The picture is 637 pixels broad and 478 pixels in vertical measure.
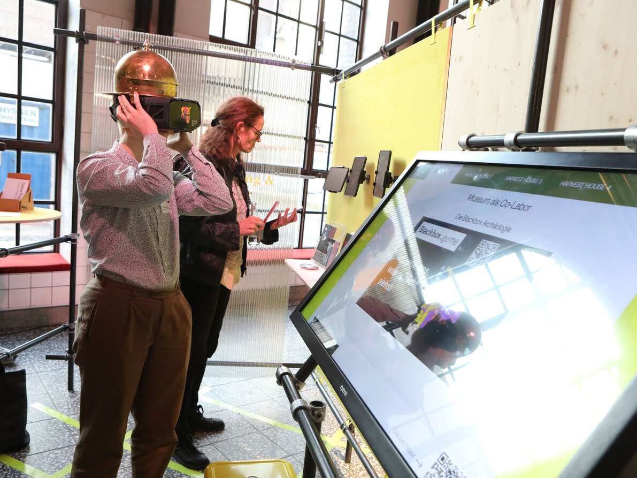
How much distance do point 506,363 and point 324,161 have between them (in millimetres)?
4842

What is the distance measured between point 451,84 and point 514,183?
1219 millimetres

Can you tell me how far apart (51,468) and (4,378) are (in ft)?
1.49

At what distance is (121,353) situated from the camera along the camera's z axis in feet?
4.88

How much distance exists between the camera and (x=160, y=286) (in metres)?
1.55

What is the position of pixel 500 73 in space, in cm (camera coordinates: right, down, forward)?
(57, -52, 145)

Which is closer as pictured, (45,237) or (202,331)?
(202,331)

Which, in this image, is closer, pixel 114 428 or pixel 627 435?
pixel 627 435

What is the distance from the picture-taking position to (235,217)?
217 cm

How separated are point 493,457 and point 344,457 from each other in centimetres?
204

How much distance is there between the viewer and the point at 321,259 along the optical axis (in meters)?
3.02

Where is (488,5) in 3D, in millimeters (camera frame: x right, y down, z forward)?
(582, -800, 1600)

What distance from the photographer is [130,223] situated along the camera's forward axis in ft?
4.98

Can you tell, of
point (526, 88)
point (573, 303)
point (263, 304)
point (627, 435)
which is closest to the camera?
point (627, 435)

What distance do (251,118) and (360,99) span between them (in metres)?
0.93

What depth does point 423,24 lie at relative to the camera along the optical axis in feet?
6.49

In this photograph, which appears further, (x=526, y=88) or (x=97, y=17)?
(x=97, y=17)

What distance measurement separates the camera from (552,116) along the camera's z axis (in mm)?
1205

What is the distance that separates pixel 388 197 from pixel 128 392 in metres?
1.10

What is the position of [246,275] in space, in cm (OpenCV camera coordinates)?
(-49, 25, 321)

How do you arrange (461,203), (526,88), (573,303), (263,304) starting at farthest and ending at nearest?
(263,304), (526,88), (461,203), (573,303)

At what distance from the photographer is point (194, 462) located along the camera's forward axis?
7.11 ft

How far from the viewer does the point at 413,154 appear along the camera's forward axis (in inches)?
85.2
